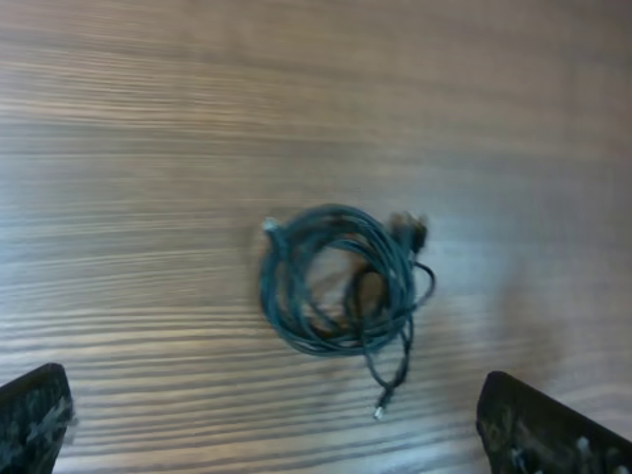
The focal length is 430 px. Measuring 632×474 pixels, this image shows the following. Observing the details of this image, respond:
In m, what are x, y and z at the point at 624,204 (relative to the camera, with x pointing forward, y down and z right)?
(0.464, -0.033, 0.316)

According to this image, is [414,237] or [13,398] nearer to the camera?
[13,398]

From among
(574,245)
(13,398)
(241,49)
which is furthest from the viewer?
(574,245)

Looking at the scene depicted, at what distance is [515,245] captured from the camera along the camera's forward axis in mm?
400

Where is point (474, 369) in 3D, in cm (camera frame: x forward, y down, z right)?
(37.3, 11.2, 13.4)

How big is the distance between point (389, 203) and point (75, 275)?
0.234 metres

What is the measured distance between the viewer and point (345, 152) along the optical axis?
13.23 inches

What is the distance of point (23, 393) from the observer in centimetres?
7.3

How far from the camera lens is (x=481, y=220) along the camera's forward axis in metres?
0.386

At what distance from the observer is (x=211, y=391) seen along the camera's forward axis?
28.3 cm

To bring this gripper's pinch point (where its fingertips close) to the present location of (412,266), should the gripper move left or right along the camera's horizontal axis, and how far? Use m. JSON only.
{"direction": "right", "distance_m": 0.084}

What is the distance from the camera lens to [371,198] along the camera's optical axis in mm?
343

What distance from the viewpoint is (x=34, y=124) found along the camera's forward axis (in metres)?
0.250

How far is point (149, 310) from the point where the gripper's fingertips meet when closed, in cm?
20.2

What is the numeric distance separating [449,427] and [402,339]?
88 mm

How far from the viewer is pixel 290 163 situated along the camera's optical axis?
317 millimetres

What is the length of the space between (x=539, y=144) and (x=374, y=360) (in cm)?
26.1

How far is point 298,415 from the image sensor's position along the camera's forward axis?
30.7 cm

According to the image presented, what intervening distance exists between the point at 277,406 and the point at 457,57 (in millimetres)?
329

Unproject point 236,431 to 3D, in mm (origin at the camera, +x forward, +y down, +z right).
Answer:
(288, 133, -55)

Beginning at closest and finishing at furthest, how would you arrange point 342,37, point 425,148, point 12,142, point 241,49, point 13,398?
1. point 13,398
2. point 12,142
3. point 241,49
4. point 342,37
5. point 425,148

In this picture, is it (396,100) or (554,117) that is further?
(554,117)

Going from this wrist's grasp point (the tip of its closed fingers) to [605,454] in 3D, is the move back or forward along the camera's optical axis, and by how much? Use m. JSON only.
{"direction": "back", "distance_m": 0.030}

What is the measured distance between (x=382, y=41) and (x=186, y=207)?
8.39 inches

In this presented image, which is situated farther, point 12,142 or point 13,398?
point 12,142

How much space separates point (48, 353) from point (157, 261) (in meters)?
0.085

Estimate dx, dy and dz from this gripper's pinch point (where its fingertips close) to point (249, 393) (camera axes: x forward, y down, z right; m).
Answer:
(0.199, 0.075, -0.037)
